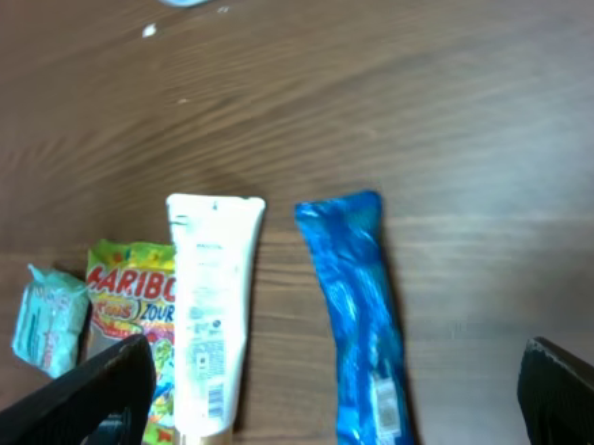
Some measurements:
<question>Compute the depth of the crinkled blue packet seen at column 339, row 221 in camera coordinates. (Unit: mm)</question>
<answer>around 314 mm</answer>
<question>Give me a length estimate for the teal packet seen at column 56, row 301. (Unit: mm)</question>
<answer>around 101 mm</answer>
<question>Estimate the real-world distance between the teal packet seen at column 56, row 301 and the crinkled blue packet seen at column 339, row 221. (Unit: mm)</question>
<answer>around 319 mm</answer>
